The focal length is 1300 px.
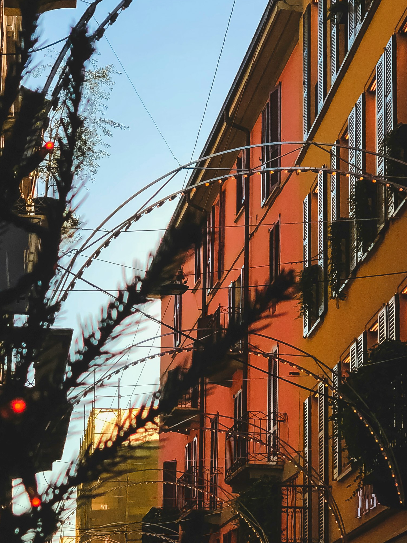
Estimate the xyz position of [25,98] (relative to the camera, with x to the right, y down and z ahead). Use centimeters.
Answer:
(-25, -24, 184)

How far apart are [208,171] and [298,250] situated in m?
10.4

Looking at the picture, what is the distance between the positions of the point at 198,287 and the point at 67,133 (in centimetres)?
204

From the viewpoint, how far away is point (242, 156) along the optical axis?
124 ft

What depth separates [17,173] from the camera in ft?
6.03

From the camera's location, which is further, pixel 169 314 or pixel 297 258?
pixel 169 314

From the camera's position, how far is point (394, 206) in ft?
64.9

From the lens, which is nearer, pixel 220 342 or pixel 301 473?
pixel 220 342

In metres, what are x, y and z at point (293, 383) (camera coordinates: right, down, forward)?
(1.19, 1.47, 17.19)

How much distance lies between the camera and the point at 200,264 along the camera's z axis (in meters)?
7.17

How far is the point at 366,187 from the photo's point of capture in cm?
2172

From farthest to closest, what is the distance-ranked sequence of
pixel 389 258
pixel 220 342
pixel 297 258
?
pixel 297 258 > pixel 389 258 > pixel 220 342

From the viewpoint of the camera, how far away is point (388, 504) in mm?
16294

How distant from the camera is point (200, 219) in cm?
198

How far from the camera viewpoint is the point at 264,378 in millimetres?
31537

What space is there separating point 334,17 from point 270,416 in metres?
9.37

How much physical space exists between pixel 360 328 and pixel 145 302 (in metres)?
20.2

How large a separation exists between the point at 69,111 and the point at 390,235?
1855cm

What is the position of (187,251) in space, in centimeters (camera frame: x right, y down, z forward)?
(-2, -3, 193)

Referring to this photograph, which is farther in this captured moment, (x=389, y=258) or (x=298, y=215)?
(x=298, y=215)

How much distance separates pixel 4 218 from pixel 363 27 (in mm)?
21556

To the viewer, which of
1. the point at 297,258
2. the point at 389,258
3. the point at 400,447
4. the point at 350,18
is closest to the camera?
the point at 400,447

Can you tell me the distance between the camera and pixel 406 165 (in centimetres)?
1244
